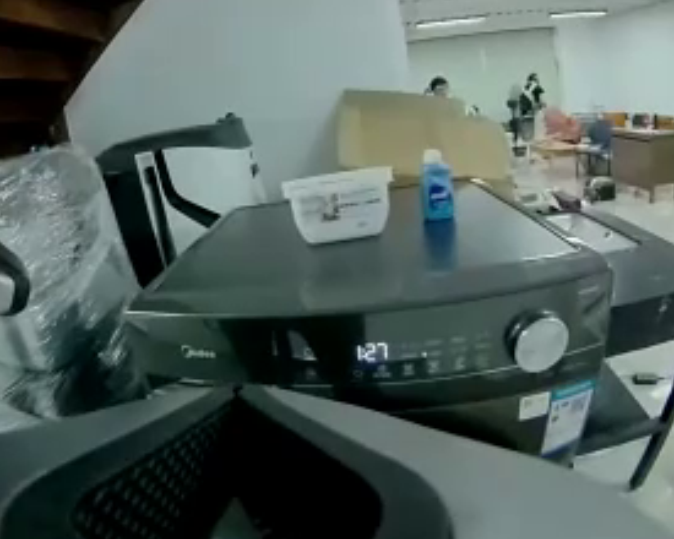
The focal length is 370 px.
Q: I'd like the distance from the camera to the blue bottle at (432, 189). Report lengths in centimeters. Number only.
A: 60.4
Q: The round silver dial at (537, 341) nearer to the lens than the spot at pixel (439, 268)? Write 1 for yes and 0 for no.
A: 1
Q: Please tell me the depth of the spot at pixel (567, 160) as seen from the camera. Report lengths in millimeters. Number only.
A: 4520
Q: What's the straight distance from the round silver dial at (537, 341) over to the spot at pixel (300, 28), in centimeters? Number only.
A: 169.7
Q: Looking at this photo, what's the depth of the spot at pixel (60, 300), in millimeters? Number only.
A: 620
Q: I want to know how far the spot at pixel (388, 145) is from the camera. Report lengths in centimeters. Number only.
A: 114.2
